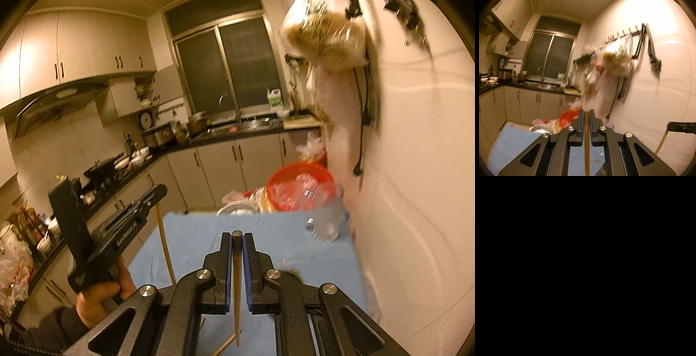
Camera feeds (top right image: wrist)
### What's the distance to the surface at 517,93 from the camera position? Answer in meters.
1.020

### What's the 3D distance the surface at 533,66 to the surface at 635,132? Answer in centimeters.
207.3

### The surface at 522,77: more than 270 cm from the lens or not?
Nope

